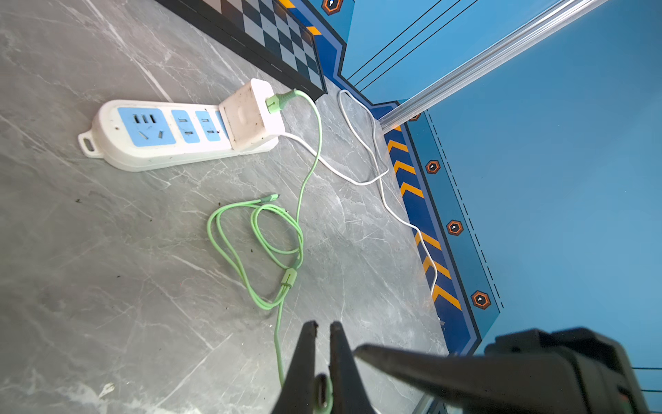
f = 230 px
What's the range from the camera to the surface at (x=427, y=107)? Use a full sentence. The distance between the lens and the surface at (x=427, y=107) is 79.4 cm.
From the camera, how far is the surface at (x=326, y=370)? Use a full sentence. The z-distance from the camera to the surface at (x=326, y=370) is 6.8 cm.
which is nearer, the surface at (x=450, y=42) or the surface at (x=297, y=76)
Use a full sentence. Depth-wise, of the surface at (x=450, y=42) and the surface at (x=297, y=76), the nearer is the surface at (x=297, y=76).
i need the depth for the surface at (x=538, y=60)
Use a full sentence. The picture puts the surface at (x=538, y=60) at a depth of 63.1 cm.
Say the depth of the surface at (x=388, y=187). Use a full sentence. The distance between the camera and the surface at (x=388, y=187) comes out to 68.5 cm.
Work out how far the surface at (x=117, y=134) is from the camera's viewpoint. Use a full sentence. The surface at (x=117, y=134) is at a depth of 18.2 cm.
